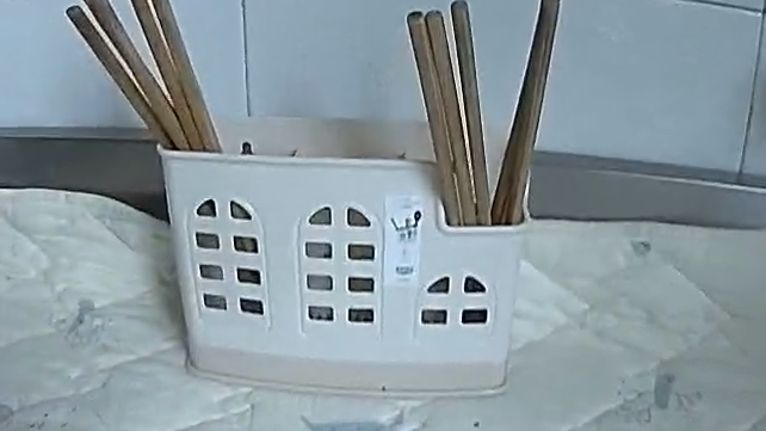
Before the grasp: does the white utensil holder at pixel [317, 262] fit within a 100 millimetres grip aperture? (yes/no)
No.
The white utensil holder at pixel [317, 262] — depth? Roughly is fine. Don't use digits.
Three hundred eighty-six millimetres.
